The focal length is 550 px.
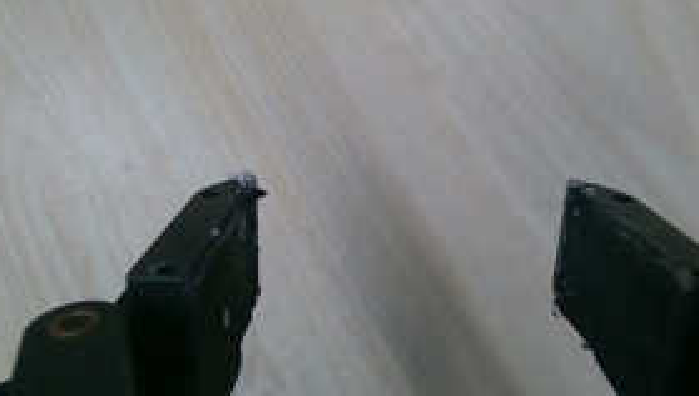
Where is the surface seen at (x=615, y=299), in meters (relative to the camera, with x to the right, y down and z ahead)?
(0.040, 0.015, 0.082)

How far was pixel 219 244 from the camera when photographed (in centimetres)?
7.8

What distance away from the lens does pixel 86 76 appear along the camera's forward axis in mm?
172

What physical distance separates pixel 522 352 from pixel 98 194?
0.132m

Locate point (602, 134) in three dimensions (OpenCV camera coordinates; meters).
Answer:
(0.074, -0.019, 0.156)

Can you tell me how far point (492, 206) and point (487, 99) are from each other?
0.032m

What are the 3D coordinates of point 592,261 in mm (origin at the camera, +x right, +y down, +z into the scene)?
(39, 10, 88)

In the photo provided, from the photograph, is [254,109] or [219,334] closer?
[219,334]

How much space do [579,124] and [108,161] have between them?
0.466 ft

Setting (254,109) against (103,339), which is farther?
(254,109)

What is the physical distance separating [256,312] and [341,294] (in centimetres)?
2.5

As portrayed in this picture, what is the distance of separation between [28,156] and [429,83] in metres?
0.126

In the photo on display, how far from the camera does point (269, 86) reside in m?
0.167

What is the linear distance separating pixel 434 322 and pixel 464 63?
76 millimetres

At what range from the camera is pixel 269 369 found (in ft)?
0.509

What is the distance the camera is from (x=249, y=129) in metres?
0.165

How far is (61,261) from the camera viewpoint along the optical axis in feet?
0.540

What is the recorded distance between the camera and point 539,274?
15.2 cm

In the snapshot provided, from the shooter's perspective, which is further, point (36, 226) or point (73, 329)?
point (36, 226)

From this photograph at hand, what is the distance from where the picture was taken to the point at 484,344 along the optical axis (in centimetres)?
15.1

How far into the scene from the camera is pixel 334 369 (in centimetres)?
15.4
